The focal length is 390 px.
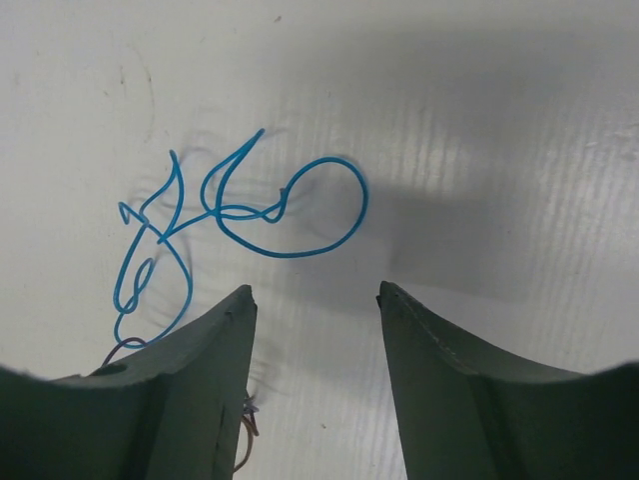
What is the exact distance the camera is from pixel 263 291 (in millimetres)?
181

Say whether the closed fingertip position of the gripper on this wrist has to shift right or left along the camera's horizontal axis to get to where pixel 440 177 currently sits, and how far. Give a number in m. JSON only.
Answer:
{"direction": "right", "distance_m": 0.045}

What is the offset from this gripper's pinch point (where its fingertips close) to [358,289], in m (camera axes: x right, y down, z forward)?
(0.017, 0.001, 0.013)

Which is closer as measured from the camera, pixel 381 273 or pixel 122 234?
pixel 381 273

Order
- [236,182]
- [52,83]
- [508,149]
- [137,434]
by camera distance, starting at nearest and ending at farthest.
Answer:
[137,434], [508,149], [236,182], [52,83]

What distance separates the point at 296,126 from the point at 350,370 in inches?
4.22

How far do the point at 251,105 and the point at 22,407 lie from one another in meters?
0.14

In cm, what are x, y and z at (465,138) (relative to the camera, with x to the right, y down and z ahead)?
(5.0, -3.7, 13.5)

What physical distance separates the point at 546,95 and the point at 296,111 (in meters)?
0.09

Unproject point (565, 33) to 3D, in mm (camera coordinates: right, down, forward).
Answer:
(75, -65, 118)

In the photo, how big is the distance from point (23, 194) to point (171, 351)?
214 mm

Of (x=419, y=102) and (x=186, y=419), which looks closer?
(x=186, y=419)

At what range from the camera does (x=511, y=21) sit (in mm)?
122

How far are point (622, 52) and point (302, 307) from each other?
14.3 cm

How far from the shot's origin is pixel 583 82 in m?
0.12

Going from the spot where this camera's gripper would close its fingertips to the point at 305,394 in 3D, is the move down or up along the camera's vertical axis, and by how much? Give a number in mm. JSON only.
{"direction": "down", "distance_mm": 53}

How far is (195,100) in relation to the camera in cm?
17.2

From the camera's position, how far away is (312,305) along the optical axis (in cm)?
17.3

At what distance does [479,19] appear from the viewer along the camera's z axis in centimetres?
12.5

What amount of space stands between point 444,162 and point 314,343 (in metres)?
0.10

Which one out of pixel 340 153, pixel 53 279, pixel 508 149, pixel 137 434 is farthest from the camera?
pixel 53 279

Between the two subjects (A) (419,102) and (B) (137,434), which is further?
(A) (419,102)

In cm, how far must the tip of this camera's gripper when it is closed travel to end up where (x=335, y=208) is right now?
3.5

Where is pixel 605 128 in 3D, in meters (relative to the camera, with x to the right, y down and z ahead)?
(0.088, -0.036, 0.119)

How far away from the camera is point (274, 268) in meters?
0.18

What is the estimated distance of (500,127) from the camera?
0.13m

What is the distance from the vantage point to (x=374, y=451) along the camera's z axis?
0.18 m
